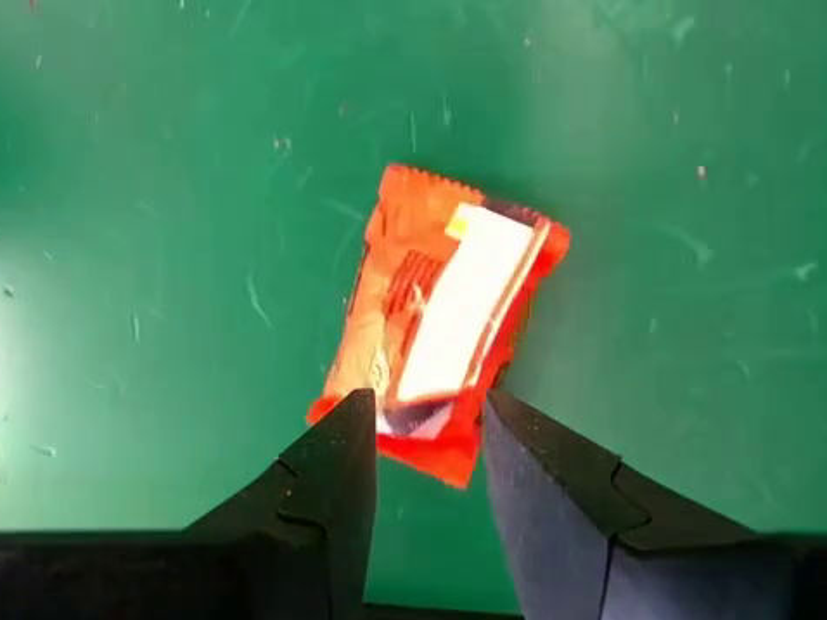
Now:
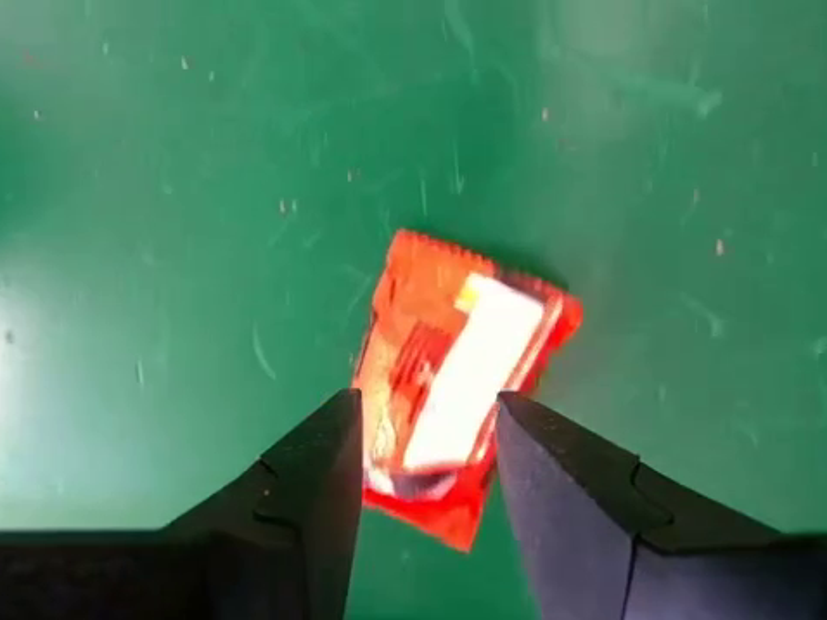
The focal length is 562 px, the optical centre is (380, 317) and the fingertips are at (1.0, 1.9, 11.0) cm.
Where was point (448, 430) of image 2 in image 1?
[441, 362]
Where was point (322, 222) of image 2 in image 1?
[315, 159]
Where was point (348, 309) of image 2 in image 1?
[340, 246]
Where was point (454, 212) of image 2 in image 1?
[443, 145]
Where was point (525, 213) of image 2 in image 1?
[512, 144]
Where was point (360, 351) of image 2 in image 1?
[353, 288]
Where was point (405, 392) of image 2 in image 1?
[398, 322]
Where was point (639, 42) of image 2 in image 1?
out of view
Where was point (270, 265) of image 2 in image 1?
[264, 205]
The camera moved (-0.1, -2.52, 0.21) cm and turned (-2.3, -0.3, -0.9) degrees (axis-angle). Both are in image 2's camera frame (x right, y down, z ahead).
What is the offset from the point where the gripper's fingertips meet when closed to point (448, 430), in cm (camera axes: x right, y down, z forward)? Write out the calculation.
Same point in image 1: (441, 362)
Lens distortion: small
With the camera's turn undone = (441, 362) rotated by (2.3, 0.3, 0.9) degrees = (443, 340)
Shift in y = 340 - 430 = -90 px
Pixels from centre = 340 - 317 = 23 px
Depth = (focal length · move down - pixels from centre · move ahead) / shift = (562 · (-2.52) - 23 · 0.21) / (-90) = (-1416.24 - 4.83) / (-90) = -1421.07 / (-90) = 15.8 cm
Right of the camera = (x - centre x) · depth / focal length = (448 - 380) · 15.8 / 562 = 1.9 cm
Down from the camera = (y - centre y) · depth / focal length = (430 - 317) · 15.8 / 562 = 3.2 cm
Offset = (right, down, depth) - fingertips = (1.9, 3.2, 15.8) - (1.0, 1.9, 11.0) = (0.9, 1.3, 4.8) cm
Between the fingers? no
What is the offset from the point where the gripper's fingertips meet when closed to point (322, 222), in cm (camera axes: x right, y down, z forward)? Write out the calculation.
Same point in image 1: (315, 159)
Lens distortion: small
With the camera's turn undone = (315, 159) rotated by (2.3, 0.3, 0.9) degrees = (320, 133)
Shift in y = 133 - 222 = -89 px
Pixels from centre = 133 - 317 = -184 px
Depth = (focal length · move down - pixels from centre · move ahead) / shift = (562 · (-2.52) - (-184) · 0.21) / (-89) = (-1416.24 - (-38.64)) / (-89) = -1377.6 / (-89) = 15.5 cm
Right of the camera = (x - centre x) · depth / focal length = (322 - 380) · 15.5 / 562 = -1.6 cm
Down from the camera = (y - centre y) · depth / focal length = (222 - 317) · 15.5 / 562 = -2.6 cm
Offset = (right, down, depth) - fingertips = (-1.6, -2.6, 15.5) - (1.0, 1.9, 11.0) = (-2.6, -4.5, 4.5) cm
Between the fingers? no
